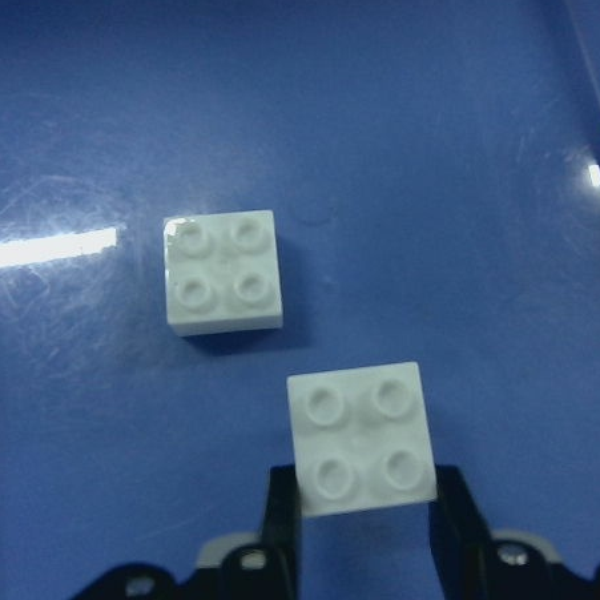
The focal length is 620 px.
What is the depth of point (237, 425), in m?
0.180
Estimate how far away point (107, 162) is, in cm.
20.1
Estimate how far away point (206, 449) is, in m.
0.178
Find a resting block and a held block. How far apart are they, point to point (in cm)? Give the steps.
Resting block: pixel (222, 269), depth ≈ 17.2 cm
Held block: pixel (363, 438), depth ≈ 14.3 cm
Offset in the image plane ≈ 5.5 cm
Depth offset = 17.2 - 14.3 = 2.9 cm
Total distance = √(offset in the image plane² + depth offset²) = √(5.5² + 2.9²) = 6.2 cm
